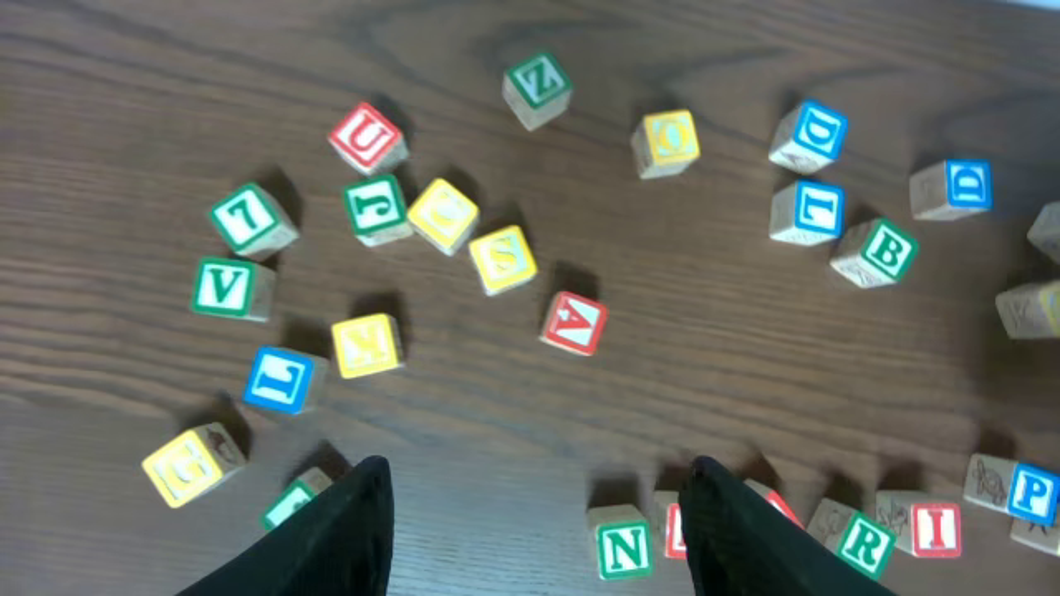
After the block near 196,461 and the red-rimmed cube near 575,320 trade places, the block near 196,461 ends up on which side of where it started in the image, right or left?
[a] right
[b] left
a
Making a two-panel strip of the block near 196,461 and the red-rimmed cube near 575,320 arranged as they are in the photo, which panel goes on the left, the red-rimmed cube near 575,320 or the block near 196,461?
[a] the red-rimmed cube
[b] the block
b
